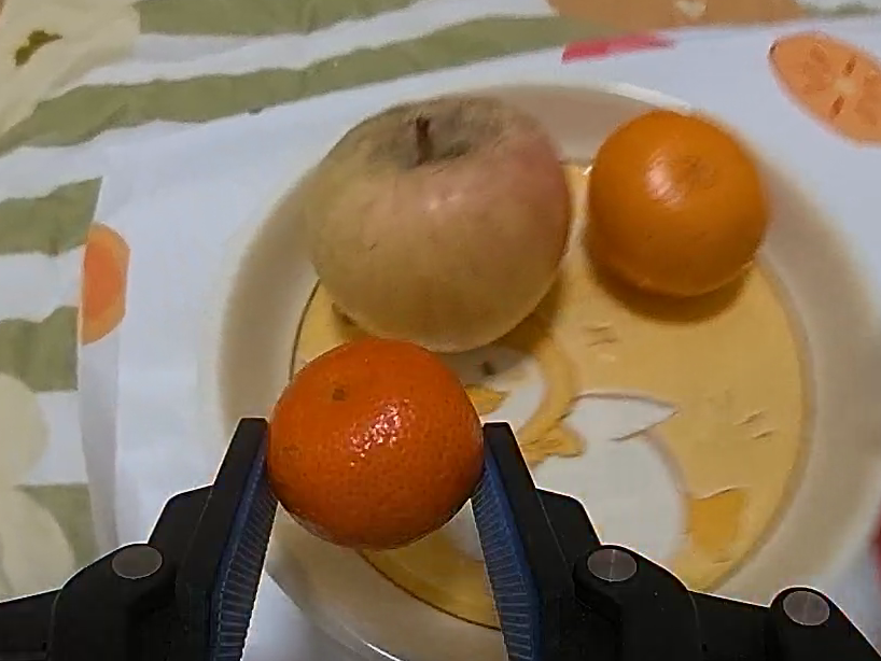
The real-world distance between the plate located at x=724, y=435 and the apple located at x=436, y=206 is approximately 11 centimetres.
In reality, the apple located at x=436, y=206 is 7 centimetres wide.
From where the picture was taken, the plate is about 17 centimetres away.
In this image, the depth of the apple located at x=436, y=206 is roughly 15 centimetres.
